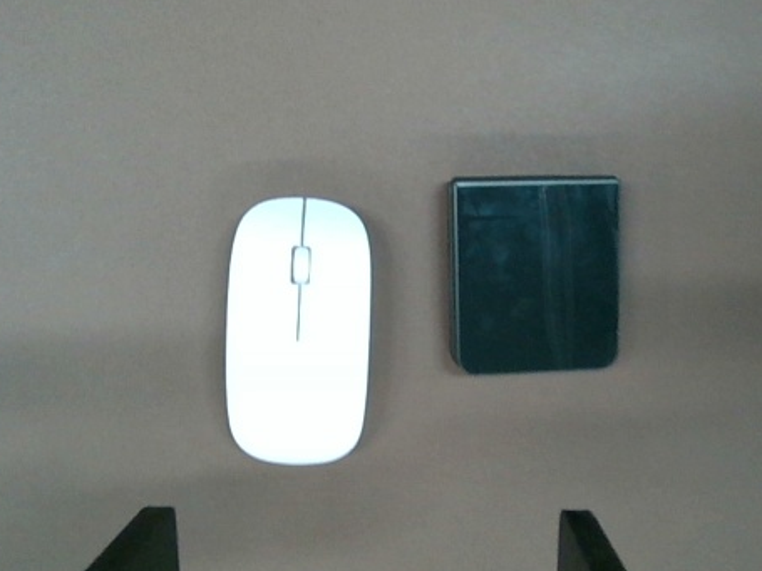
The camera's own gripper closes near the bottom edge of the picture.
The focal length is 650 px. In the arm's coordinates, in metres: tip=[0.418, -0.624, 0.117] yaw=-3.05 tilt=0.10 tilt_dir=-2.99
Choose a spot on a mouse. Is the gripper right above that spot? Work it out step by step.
Mouse: pixel (297, 302)
Going straight down, the gripper lands at: (359, 433)
Error right in the picture ≈ -0.023 m
Error up in the picture ≈ 0.055 m
Picture right, in the arm's axes = (cos(yaw), sin(yaw)) = (cos(-3.05), sin(-3.05)) = (-0.996, -0.091)
Picture up, in the arm's axes = (-sin(yaw), cos(yaw)) = (0.091, -0.996)
Move = error right × picture right + error up × picture up = -0.023 × (-0.996, -0.091) + 0.055 × (0.091, -0.996) = (0.028, -0.053) m
New position = tip + move = (0.418, -0.624) + (0.028, -0.053) = (0.446, -0.677) m
Length of the move = √(0.028² + (-0.053)²) = 0.060 m
Lined up (within 0.02 m)? 0.060 ≥ 0.02, so no
